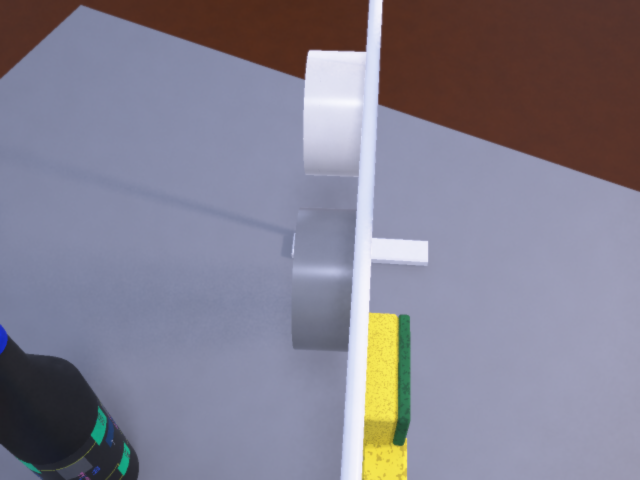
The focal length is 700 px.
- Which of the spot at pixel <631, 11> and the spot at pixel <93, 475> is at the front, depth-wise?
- The spot at pixel <93, 475>
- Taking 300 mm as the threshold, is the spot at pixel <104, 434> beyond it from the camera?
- Yep
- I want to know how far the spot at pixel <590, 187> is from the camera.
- Around 891 mm
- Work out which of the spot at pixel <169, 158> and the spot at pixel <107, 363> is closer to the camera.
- The spot at pixel <107, 363>
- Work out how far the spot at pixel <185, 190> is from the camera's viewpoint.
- Around 896 mm
